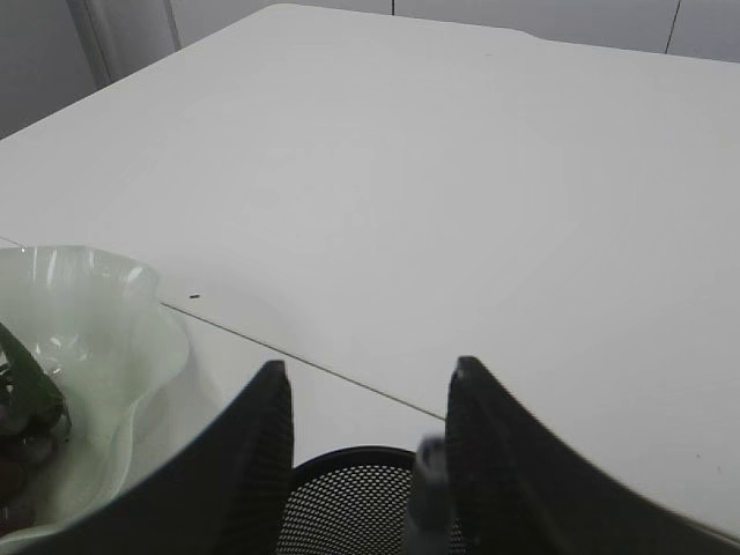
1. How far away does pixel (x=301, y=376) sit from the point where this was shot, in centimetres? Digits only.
34.0
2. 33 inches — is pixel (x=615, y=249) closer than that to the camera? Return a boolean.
True
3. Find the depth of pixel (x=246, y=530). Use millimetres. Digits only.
81
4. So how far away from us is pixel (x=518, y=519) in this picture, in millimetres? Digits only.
73
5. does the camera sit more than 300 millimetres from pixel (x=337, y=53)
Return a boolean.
True
